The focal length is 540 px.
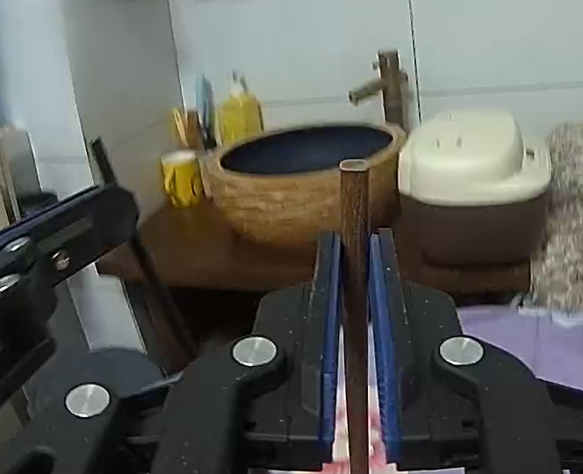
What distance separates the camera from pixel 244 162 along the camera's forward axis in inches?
42.95

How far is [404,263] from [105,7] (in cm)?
77.5

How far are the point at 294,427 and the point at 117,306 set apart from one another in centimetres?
114.7

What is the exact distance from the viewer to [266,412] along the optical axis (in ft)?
0.256

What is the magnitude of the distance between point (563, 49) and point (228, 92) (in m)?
0.793

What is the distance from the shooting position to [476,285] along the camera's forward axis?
0.786 meters

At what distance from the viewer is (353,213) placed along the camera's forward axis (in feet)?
0.373

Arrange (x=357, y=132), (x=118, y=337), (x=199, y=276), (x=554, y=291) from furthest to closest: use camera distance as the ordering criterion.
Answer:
(x=118, y=337), (x=357, y=132), (x=199, y=276), (x=554, y=291)

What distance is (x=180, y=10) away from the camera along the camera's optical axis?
122.6 centimetres

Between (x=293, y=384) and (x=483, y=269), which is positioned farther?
(x=483, y=269)

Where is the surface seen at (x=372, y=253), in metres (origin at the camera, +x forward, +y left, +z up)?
(0.114, -0.017, -0.004)

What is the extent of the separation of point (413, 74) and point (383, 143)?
0.707 feet

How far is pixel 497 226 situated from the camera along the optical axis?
73.4 centimetres

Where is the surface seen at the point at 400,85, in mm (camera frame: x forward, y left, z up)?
(1084, -229, 315)

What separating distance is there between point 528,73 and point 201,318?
0.893 metres

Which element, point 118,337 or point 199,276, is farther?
point 118,337

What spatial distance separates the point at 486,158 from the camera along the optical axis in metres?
0.710

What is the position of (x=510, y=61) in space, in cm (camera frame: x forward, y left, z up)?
(105.7, -47.5, 37.0)

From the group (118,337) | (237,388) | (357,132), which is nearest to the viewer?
(237,388)

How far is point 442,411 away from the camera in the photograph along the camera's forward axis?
0.250ft

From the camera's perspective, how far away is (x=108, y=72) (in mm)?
1039

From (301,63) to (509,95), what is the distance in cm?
48.1

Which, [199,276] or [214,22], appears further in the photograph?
[214,22]
